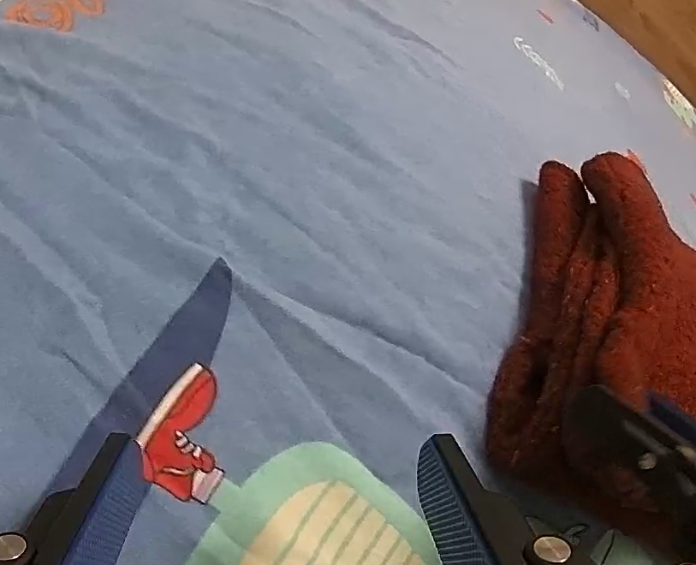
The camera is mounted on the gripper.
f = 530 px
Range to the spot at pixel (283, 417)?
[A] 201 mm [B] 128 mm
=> A
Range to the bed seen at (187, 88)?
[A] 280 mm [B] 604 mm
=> A
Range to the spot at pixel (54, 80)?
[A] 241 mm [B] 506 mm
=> A
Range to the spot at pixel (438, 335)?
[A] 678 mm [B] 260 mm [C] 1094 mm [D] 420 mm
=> B
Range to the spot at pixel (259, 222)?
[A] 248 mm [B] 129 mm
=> A
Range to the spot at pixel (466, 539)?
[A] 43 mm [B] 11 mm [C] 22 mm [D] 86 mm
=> D
